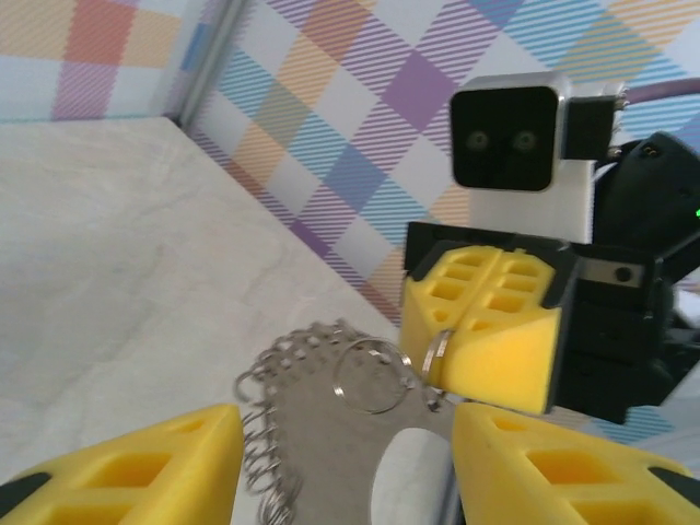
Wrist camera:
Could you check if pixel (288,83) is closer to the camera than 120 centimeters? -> yes
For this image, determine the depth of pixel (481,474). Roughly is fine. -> 8 centimeters
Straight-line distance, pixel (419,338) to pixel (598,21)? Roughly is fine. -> 61 centimeters
